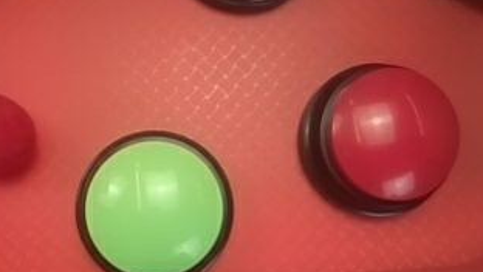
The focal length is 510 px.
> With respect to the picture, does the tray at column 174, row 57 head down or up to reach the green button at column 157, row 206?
down
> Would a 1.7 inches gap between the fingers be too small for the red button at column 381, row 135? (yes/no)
yes
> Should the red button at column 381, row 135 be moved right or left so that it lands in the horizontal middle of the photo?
left
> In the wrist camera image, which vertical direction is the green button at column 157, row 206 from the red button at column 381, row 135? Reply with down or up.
down
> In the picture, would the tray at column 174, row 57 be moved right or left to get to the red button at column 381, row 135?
right
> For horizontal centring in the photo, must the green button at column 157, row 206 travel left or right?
right
